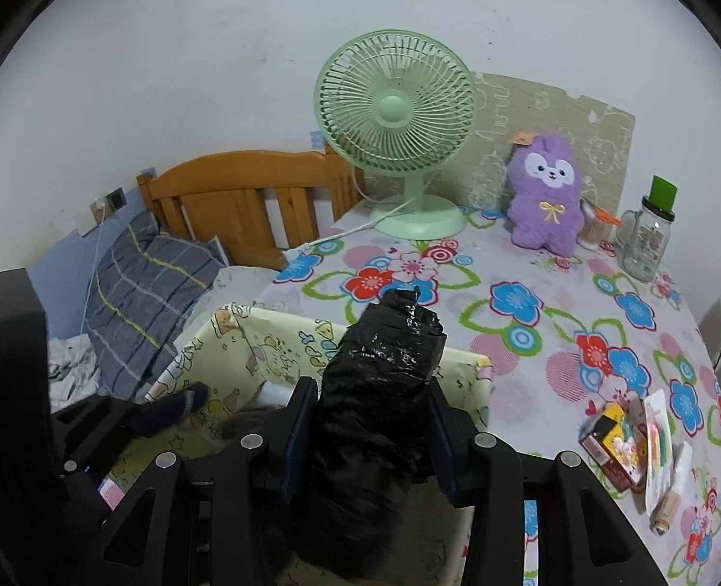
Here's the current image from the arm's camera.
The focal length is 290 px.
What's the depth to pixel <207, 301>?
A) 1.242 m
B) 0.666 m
B
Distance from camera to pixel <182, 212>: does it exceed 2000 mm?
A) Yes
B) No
B
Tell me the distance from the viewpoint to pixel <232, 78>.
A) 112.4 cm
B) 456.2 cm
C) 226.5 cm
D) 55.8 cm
D
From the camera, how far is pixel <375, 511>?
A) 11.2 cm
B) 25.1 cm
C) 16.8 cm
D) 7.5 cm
D
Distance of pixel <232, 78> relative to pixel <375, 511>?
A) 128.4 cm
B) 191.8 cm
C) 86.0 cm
C
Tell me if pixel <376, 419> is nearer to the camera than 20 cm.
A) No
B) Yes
B
